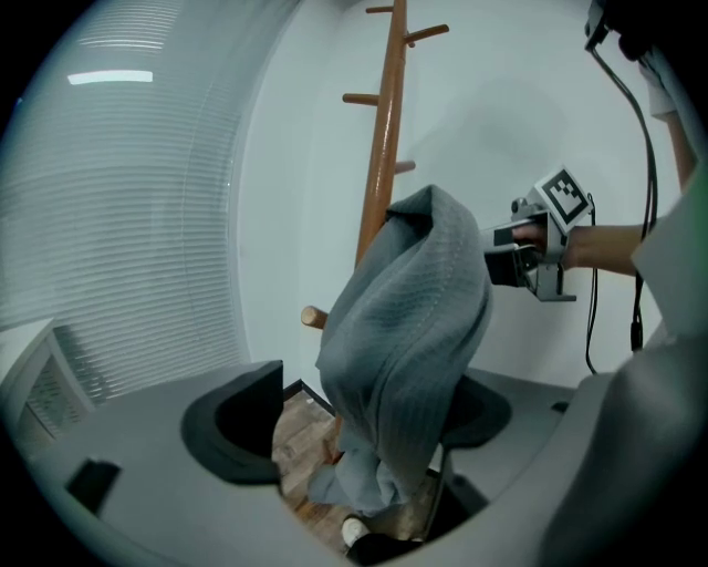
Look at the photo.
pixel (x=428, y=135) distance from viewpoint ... 13.3 inches
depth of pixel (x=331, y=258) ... 23.7 inches
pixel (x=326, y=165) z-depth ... 21.7 inches
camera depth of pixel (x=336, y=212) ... 21.8 inches
